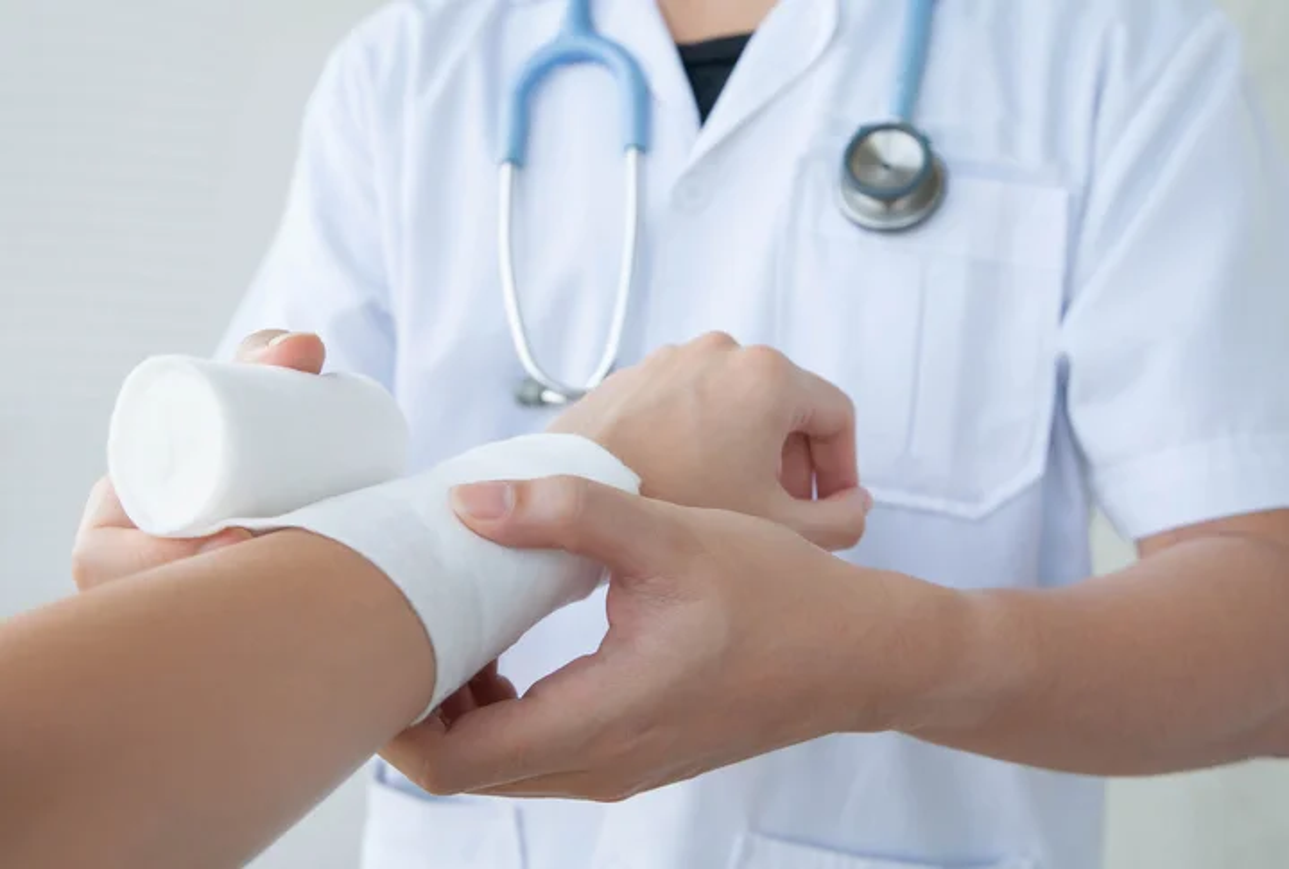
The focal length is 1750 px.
Given the spot at pixel <1124, 617> and the spot at pixel <832, 280>, return the one farther from the camera.

the spot at pixel <832, 280>

What's the camera depth reading for the stethoscope chest piece?

approx. 74.6cm

Please tell me the depth of the spot at pixel <1089, 389> as seen from the camera.

approx. 73.0cm

Could you estimate how far the spot at pixel <271, 447> is from the camera?

approx. 54.2cm

Give me the direct distance from the spot at pixel <271, 447> to the stethoscope chest piece at <890, 178>.

approx. 32.0cm

